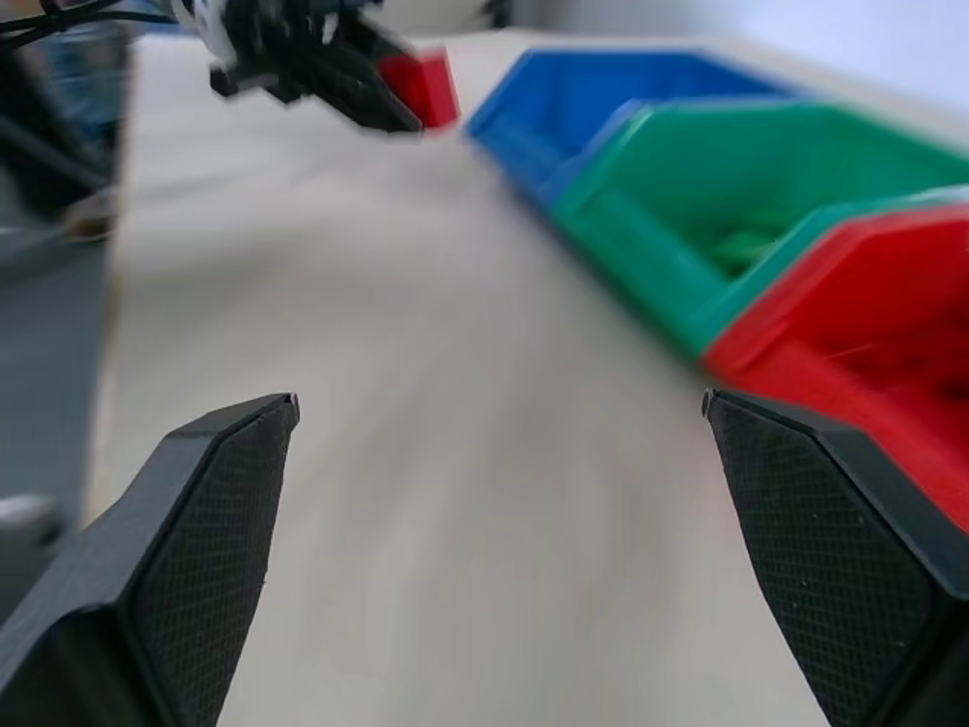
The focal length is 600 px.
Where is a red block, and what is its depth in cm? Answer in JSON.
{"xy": [421, 82], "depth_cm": 26.6}
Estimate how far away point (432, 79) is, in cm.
26.8
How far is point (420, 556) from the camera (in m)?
0.175
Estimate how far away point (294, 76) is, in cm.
28.5
